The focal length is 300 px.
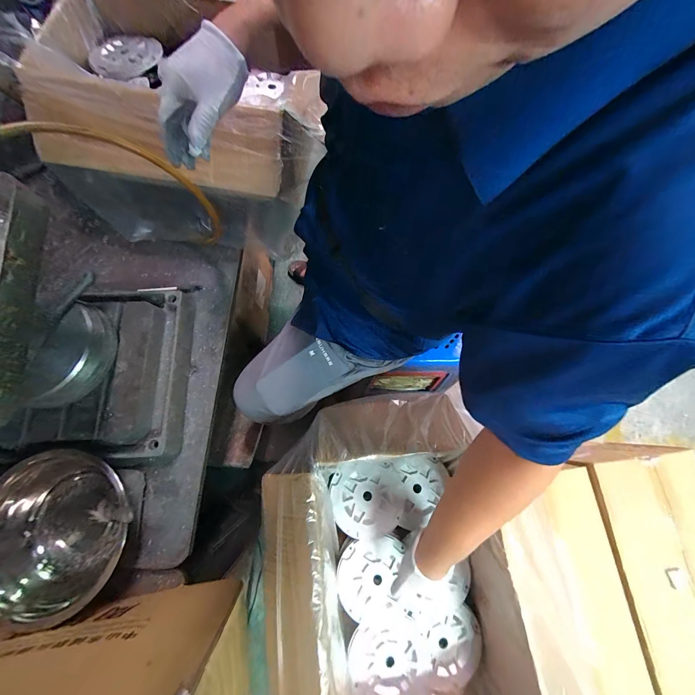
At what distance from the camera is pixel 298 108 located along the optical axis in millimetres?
489

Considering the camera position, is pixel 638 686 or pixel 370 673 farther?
pixel 638 686

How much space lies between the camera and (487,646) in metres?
0.493

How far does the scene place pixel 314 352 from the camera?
0.508 m

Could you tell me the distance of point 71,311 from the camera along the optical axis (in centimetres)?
46.2

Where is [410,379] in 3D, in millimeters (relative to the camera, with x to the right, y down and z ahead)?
(167, 83, 781)

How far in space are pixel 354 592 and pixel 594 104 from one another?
0.648 m

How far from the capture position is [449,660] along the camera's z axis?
1.651 feet

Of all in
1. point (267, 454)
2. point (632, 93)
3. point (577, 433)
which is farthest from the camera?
point (267, 454)

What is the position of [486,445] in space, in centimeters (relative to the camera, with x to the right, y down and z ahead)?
(17.4, 12.2, 37.1)

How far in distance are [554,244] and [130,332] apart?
0.608 metres

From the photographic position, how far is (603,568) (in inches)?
23.78

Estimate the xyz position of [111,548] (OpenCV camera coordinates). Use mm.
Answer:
(-386, 329, 485)

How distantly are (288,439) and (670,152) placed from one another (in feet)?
3.791

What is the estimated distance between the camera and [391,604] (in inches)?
19.80

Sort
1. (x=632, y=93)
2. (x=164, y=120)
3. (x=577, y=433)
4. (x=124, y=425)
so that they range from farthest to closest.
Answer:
(x=124, y=425), (x=164, y=120), (x=577, y=433), (x=632, y=93)

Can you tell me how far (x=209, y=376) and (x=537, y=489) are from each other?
543mm

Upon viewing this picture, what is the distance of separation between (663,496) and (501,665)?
0.500m

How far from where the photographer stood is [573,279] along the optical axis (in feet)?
0.487

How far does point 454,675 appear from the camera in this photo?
499 millimetres

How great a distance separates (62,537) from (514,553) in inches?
27.64

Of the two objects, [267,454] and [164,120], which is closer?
[164,120]

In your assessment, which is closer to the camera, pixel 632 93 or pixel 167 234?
pixel 632 93
